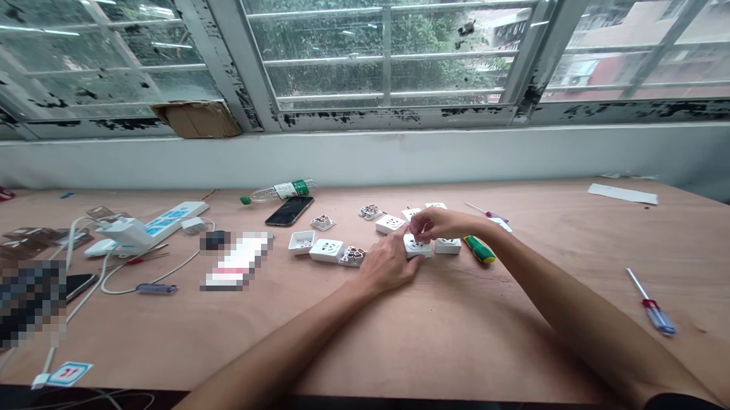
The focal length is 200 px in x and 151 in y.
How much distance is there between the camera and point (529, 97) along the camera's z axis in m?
0.549

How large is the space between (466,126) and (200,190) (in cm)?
98.2

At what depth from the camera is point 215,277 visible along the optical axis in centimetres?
38.2

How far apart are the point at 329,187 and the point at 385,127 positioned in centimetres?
32.3

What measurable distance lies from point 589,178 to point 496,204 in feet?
1.426

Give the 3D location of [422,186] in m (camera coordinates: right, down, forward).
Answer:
(0.200, -0.085, 0.682)

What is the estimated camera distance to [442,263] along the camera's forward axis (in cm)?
36.7

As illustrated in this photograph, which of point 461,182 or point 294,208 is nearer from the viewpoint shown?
point 294,208

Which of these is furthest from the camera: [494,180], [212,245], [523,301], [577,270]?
[494,180]

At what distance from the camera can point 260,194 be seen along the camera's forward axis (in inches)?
24.23

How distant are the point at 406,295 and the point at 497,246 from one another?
0.173 m

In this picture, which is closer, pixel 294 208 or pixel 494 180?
pixel 294 208

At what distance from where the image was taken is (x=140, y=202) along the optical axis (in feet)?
2.355

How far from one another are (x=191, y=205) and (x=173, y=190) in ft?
0.977

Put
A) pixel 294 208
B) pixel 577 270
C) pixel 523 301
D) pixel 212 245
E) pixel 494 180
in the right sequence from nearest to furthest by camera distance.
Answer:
pixel 523 301 → pixel 577 270 → pixel 212 245 → pixel 294 208 → pixel 494 180

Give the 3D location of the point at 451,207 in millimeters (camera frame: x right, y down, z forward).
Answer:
(237, 10, 533)

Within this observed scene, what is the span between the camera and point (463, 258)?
0.371m

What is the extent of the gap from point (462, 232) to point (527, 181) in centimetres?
58.3

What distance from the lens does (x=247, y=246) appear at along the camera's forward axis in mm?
420

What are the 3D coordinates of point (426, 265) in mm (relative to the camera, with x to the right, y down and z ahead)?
(119, 153, 370)

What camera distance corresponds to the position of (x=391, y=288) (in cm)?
31.4

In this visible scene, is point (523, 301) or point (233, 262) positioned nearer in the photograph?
point (523, 301)

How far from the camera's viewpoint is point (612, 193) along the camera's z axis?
542 mm
